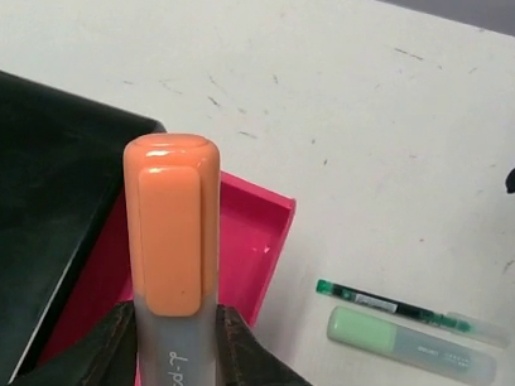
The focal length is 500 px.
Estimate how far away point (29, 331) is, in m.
0.179
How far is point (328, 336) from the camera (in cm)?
35.9
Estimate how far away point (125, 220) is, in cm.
21.6
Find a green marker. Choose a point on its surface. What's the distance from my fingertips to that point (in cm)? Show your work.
Where the fingertips would meet: pixel (177, 316), depth ≈ 14.9 cm
Green marker: pixel (458, 324), depth ≈ 36.0 cm
Ahead = object depth - fingertip depth = 36.0 - 14.9 = 21.1 cm
Right of the fingertips ≈ 19.8 cm
Down from the fingertips ≈ 3.0 cm
Distance = √(ahead² + right² + down²) = √(21.1² + 19.8² + 3.0²) = 29.1 cm
